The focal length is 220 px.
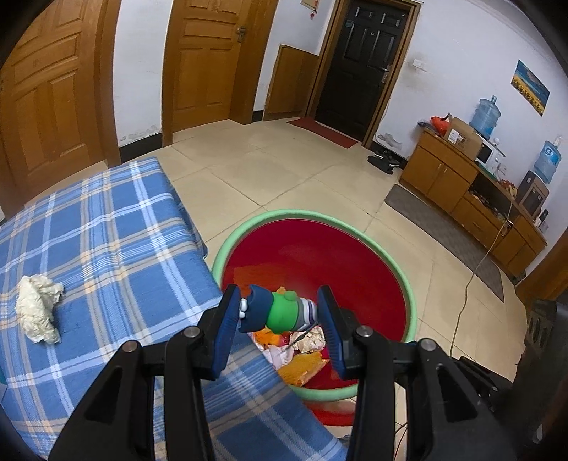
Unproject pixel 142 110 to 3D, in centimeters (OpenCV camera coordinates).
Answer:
(-92.8, -83.3, 106.3)

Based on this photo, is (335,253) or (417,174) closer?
(335,253)

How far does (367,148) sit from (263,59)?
1.527m

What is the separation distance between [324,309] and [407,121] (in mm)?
2517

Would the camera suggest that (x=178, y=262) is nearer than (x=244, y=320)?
No

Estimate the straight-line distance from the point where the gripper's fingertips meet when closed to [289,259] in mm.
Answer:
225

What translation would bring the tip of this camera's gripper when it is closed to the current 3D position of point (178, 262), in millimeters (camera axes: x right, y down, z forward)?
(-95, -9, 54)

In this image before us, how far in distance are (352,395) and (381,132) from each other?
258.8 cm

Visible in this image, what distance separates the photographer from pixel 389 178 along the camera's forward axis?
5.996 feet

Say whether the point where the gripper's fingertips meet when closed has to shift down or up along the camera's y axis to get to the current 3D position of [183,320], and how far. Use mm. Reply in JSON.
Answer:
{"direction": "down", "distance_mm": 33}

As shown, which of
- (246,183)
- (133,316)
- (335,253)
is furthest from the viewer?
(246,183)

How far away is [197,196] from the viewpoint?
1.106 meters

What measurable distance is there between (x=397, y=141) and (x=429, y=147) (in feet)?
2.252

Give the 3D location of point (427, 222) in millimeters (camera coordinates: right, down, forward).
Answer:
(1159, -99, 1446)

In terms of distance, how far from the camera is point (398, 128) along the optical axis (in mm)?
1946

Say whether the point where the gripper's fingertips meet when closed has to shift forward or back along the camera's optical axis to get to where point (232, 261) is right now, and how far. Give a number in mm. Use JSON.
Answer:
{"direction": "forward", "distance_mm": 117}

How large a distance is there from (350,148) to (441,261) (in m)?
1.509

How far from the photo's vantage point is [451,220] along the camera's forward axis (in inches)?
61.05

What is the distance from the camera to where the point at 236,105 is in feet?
6.212

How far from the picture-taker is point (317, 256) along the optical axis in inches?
13.93

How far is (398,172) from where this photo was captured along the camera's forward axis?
2.004 m

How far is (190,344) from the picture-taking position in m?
0.068

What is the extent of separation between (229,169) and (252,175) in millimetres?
166

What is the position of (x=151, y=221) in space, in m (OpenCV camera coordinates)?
(-0.141, -0.014, 0.208)

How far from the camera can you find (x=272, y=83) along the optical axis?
1852 millimetres

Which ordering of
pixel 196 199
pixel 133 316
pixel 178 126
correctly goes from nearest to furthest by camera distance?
1. pixel 133 316
2. pixel 196 199
3. pixel 178 126

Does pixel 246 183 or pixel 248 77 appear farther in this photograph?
pixel 248 77
